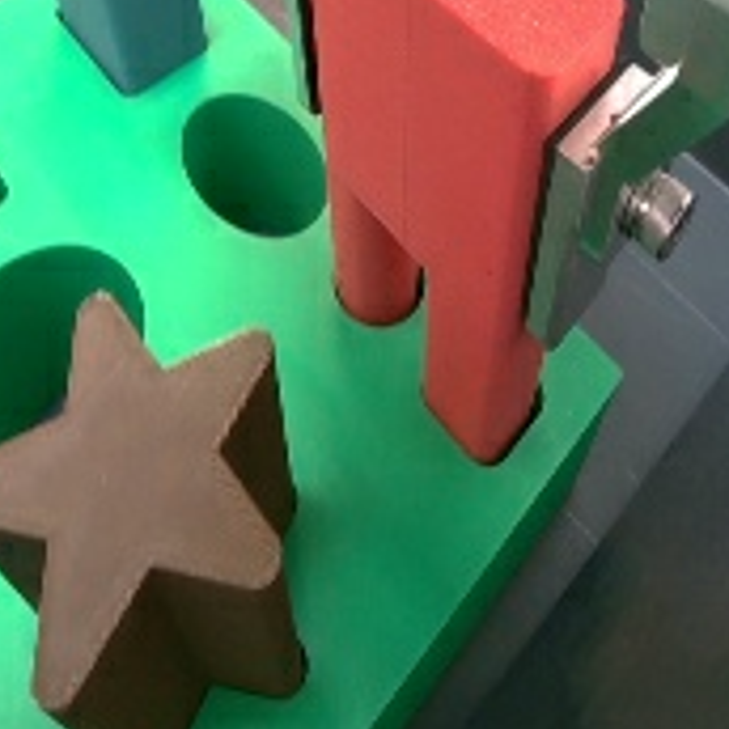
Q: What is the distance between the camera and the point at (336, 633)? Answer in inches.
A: 5.8 inches
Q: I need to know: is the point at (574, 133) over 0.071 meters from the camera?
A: Yes
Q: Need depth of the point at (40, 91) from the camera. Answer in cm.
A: 22.1 centimeters
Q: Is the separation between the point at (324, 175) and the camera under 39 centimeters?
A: Yes
